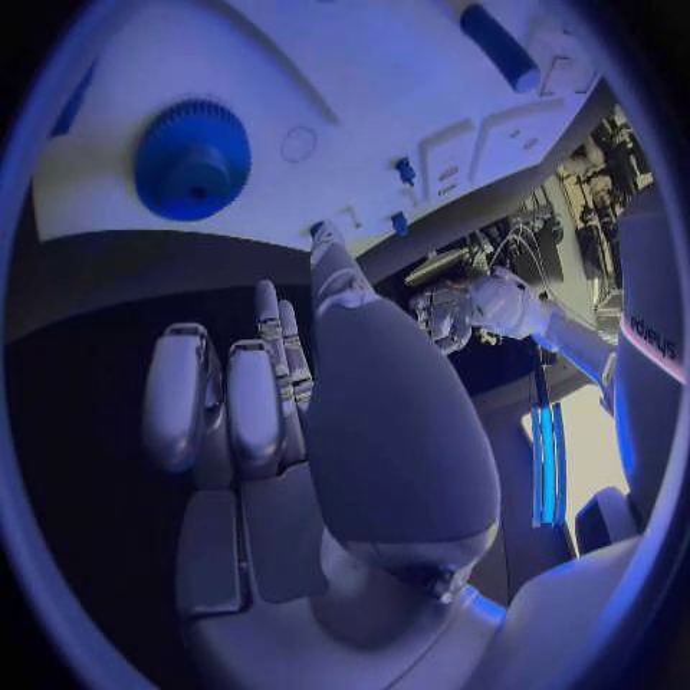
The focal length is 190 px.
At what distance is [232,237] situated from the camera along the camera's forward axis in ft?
0.505

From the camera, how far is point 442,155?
0.450 feet

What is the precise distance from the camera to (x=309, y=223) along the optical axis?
19.1 centimetres

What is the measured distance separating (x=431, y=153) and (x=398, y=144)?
0.038 meters

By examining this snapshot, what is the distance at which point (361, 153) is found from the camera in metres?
0.123

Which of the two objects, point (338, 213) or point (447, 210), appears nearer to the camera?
point (338, 213)

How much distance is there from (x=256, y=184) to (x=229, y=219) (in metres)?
0.036

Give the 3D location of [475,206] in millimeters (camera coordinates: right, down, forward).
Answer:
(274, -225, 297)

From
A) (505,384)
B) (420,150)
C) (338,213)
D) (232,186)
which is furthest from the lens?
(505,384)

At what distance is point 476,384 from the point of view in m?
2.360

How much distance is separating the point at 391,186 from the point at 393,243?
0.195 metres

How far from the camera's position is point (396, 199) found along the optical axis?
0.682 ft

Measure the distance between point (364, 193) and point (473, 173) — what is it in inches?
6.19

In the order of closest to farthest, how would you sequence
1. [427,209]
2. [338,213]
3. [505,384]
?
[338,213], [427,209], [505,384]

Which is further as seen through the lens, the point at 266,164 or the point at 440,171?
the point at 440,171

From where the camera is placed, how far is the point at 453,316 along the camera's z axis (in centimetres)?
29.1

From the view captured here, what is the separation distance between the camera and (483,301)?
265 millimetres

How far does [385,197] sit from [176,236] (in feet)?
0.707

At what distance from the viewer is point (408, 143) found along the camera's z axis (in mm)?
124

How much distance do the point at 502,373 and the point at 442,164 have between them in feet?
9.541

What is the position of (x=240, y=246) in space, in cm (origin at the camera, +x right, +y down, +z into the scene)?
(-10.2, -8.1, 17.4)

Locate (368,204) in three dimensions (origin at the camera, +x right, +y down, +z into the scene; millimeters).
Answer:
(33, -130, 201)

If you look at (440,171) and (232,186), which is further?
(440,171)
